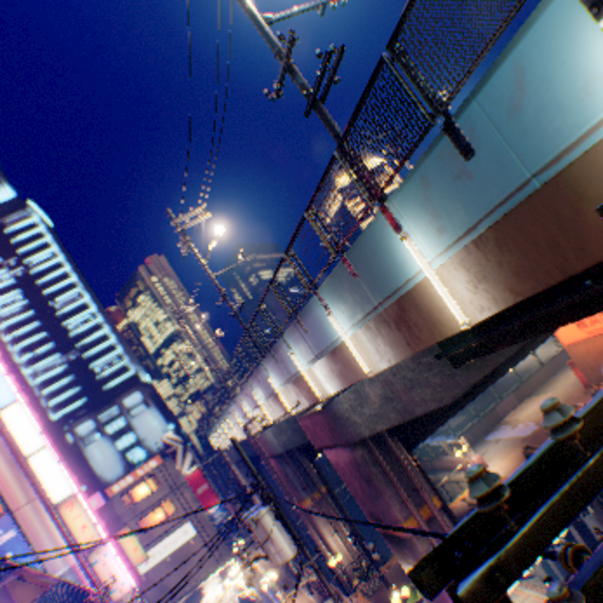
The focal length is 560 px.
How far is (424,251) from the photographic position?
9.07m

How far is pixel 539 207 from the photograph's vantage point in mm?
6543

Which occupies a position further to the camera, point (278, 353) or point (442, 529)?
point (278, 353)

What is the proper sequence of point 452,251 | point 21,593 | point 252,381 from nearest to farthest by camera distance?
point 452,251
point 252,381
point 21,593

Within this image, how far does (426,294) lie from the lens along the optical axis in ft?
32.1

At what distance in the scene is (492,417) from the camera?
38035 mm

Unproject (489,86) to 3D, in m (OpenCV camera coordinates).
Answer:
(2.20, -2.50, 6.22)

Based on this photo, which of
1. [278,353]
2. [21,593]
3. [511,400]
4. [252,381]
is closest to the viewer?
[278,353]

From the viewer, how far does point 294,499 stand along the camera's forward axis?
97.9 feet

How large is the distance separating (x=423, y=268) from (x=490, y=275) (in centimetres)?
142

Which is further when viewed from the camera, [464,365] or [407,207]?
[464,365]

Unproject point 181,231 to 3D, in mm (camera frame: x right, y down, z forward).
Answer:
(-5242, -3164, 25685)

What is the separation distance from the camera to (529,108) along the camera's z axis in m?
5.90

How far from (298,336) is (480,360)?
19.6 ft

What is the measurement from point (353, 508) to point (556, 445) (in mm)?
65031

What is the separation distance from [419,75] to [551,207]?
247 centimetres

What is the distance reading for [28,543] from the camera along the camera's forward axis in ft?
111

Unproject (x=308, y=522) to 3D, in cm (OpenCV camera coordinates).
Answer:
(56, 1163, 2967)

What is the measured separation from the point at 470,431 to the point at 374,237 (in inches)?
1213

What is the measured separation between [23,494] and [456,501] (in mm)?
25121

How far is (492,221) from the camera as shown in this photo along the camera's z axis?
7362 mm

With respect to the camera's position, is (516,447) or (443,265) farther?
(516,447)

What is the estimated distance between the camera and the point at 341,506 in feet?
100
